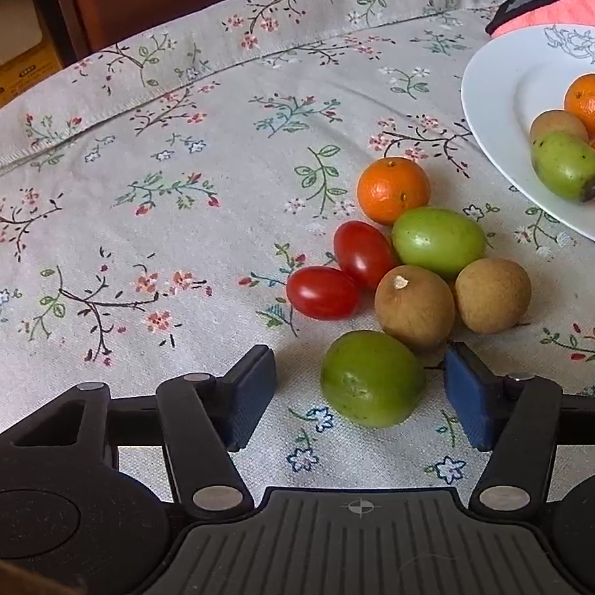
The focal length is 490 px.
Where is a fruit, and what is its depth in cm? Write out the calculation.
Position in the image: (370, 374)
Endpoints: (326, 354), (417, 404)
Apparent span = √((417 - 326)² + (404 - 354)²) = 104 px
Real span ≈ 3.2 cm
Distance from the camera = focal length · real span / apparent span = 490 · 3.2 / 104 = 15.1 cm
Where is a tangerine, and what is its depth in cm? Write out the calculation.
Position in the image: (393, 185)
Endpoints: (358, 206), (423, 170)
Apparent span = √((423 - 358)² + (206 - 170)²) = 74 px
Real span ≈ 3.1 cm
Distance from the camera = focal length · real span / apparent span = 490 · 3.1 / 74 = 20.5 cm
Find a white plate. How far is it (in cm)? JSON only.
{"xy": [520, 75], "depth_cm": 27.3}
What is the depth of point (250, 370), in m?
0.126
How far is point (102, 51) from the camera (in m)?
0.268
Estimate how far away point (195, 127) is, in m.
0.259
